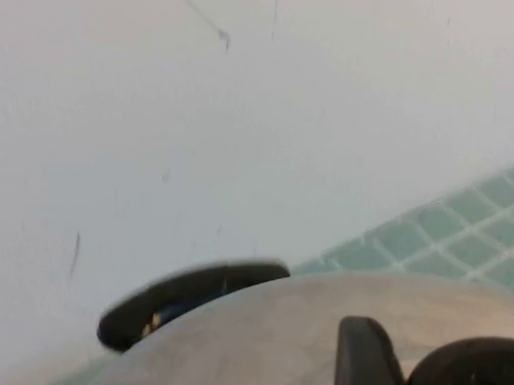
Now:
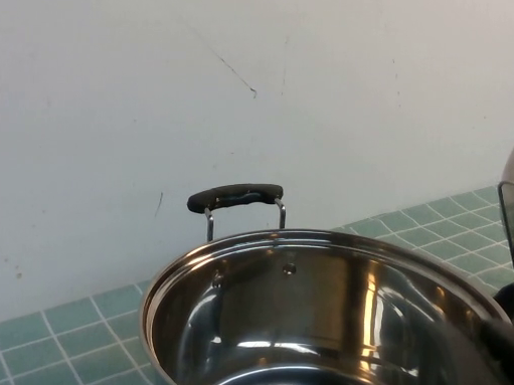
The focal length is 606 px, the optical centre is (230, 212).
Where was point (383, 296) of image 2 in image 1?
out of view
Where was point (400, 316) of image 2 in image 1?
out of view
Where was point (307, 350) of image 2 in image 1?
out of view
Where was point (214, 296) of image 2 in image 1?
out of view
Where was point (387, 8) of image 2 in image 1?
out of view
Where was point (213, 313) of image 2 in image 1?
out of view
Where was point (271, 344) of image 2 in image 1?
out of view
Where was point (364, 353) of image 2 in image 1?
out of view
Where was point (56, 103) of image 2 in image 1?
out of view
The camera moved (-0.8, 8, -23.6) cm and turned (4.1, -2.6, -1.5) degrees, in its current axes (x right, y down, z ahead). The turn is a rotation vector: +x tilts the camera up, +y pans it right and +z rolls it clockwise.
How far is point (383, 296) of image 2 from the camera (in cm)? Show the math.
Same point in image 1: out of view, so can't triangulate
Depth by eye: about 48.5 cm
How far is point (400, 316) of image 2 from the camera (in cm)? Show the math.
Same point in image 1: out of view, so can't triangulate
Depth by eye: about 47.8 cm
